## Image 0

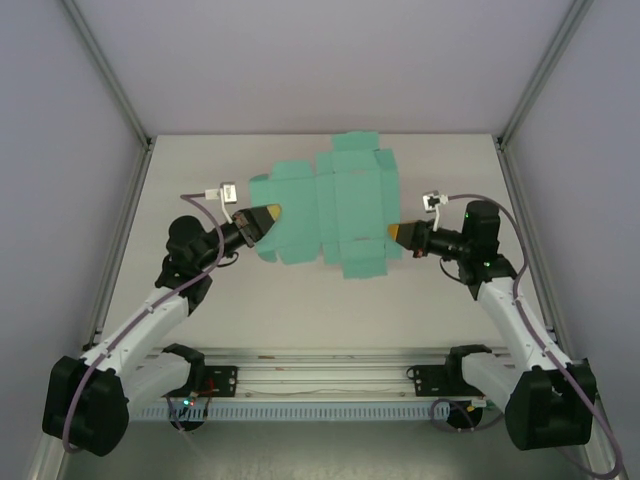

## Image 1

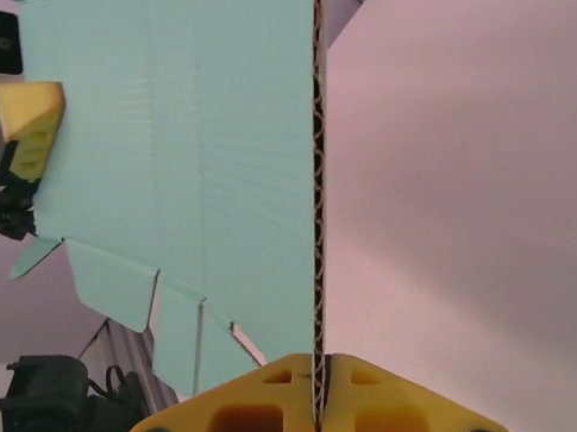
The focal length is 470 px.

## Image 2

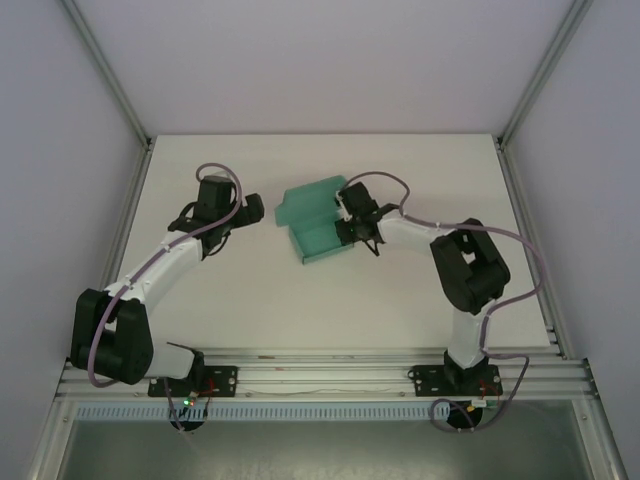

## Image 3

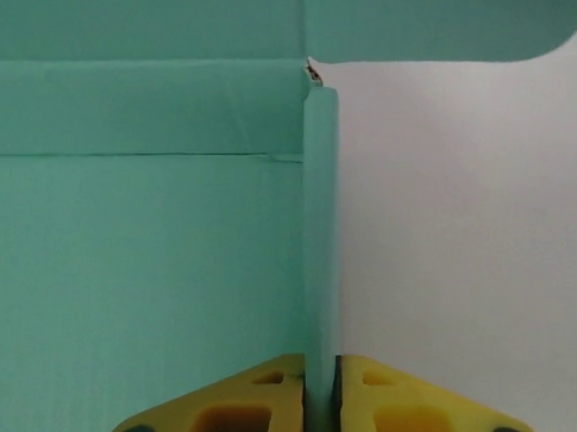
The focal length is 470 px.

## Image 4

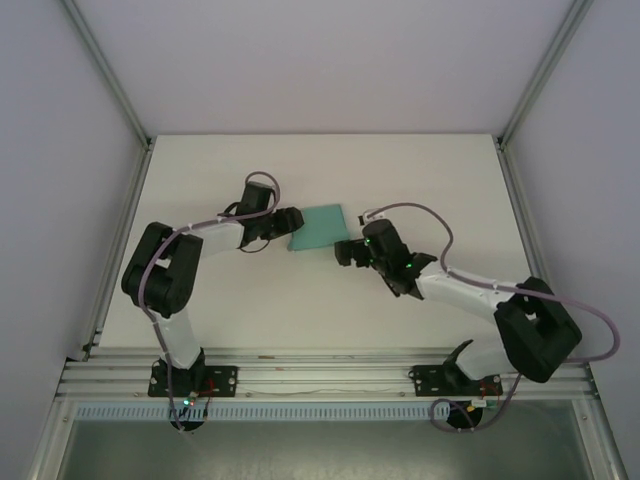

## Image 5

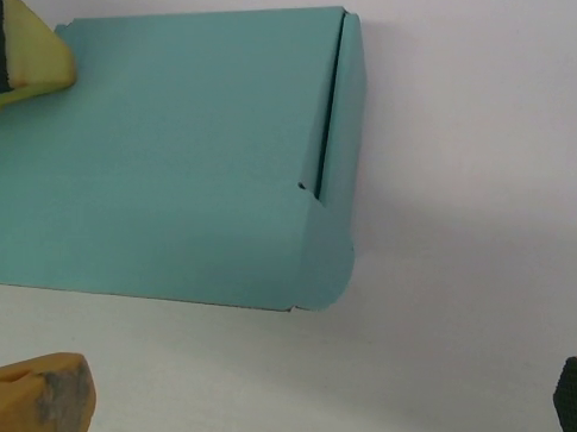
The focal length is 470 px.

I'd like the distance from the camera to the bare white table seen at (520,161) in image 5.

0.199 m

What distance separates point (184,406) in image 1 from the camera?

0.073 m

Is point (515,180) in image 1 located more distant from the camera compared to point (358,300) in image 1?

no

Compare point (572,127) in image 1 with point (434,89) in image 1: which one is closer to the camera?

point (572,127) in image 1

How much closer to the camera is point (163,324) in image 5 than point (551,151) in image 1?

0.152 m

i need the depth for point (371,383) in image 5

0.180 m

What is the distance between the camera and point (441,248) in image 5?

0.193 m

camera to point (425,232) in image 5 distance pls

0.198 m

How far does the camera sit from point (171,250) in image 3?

0.129 m

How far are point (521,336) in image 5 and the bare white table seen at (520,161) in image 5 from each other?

0.077 m

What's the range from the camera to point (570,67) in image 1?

0.396 m

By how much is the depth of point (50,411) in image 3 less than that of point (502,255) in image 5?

0.056 m

